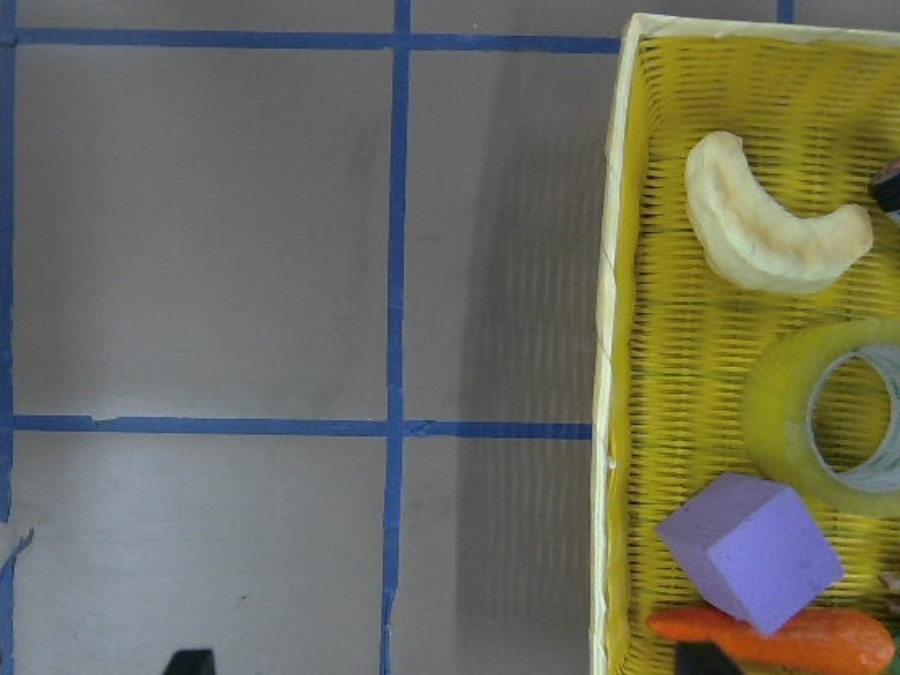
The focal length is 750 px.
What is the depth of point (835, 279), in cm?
42.9
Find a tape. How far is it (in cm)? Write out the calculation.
Location: (793, 369)
Edges: (820, 326), (820, 498)
Size in the image = 498 - 326 = 172 px
Physical size ≈ 9.7 cm
Distance = focal length × physical size / size in the image = 750 × 9.7 / 172 = 42.3 cm
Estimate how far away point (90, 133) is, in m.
0.461
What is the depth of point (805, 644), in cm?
43.6
